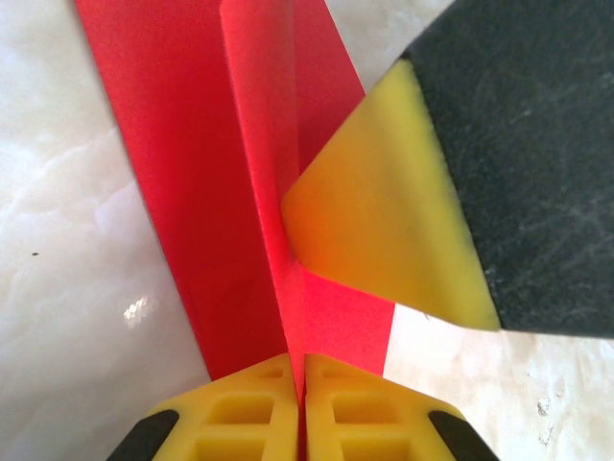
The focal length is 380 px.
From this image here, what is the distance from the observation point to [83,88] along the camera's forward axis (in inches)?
3.58

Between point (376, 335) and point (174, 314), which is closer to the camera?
point (174, 314)

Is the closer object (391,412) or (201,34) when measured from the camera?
(391,412)

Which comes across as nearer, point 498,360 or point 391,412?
point 391,412

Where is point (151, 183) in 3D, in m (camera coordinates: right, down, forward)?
(-0.037, -0.012, 0.093)

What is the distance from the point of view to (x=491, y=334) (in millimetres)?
149

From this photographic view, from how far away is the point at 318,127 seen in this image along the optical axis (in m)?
0.134

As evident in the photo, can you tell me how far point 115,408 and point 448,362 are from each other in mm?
106

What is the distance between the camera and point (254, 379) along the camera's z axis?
0.075 meters

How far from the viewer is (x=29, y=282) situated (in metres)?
0.075

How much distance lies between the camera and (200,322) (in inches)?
3.57

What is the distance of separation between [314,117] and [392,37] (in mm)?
67

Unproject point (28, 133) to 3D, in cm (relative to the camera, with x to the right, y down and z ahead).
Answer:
(-6.0, -2.2, 8.2)

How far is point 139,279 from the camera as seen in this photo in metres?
0.086

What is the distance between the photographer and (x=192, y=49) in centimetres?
10.4

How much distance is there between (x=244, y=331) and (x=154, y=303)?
23 millimetres

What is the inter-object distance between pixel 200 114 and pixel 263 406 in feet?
0.244

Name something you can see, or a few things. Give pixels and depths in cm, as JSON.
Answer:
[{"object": "pale table", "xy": [58, 288], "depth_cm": 7.8}, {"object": "red paper", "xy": [192, 192], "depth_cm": 9.6}]
